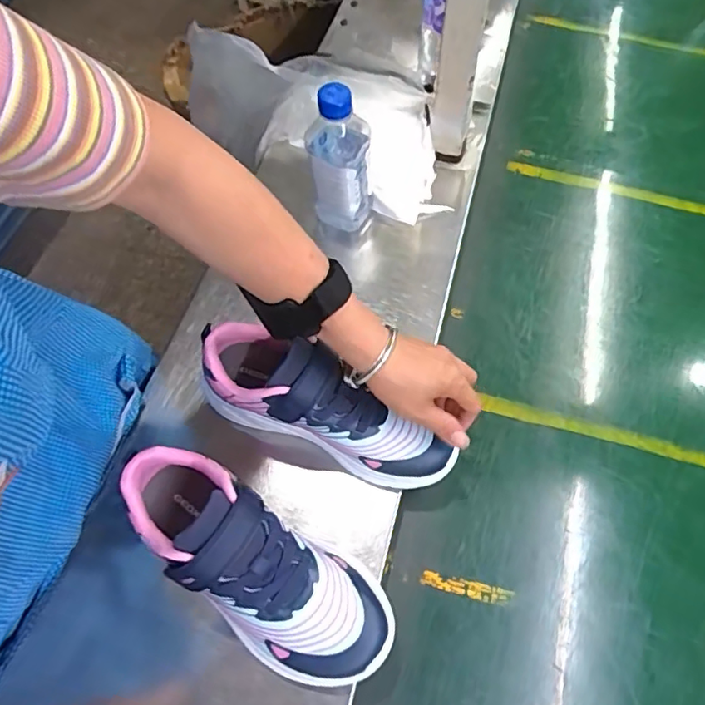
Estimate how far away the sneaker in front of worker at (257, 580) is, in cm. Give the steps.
Endpoints: (120, 476), (383, 664)
Real size ≈ 24.3 cm
Size in the image = √((383 - 120)² + (664 - 476)²) = 323 px
Focal length ≈ 540 px
Depth = focal length × real size / size in the image = 540 × 24.3 / 323 = 40.6 cm
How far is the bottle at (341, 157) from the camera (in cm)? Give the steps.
Endpoints: (337, 81), (339, 231)
Real size ≈ 15.9 cm
Size in the image = √((339 - 337)² + (231 - 81)²) = 150 px
Depth = focal length × real size / size in the image = 540 × 15.9 / 150 = 57.2 cm
